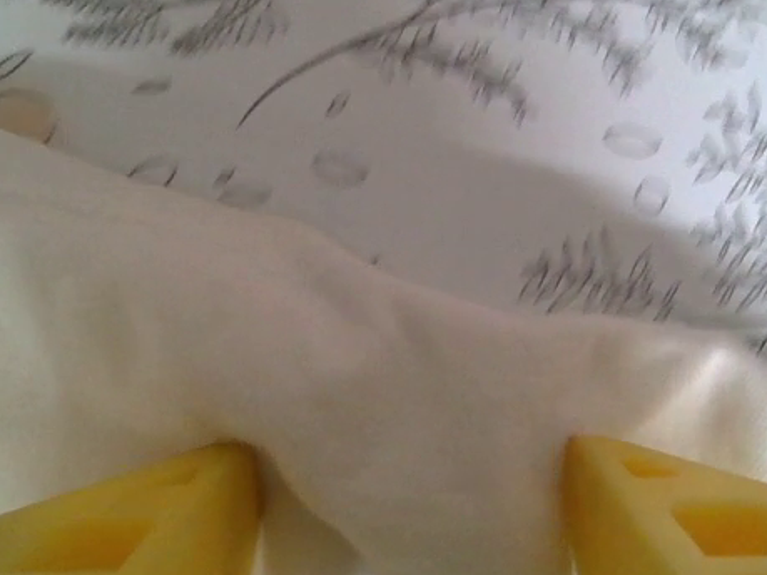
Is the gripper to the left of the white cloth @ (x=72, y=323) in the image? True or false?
false

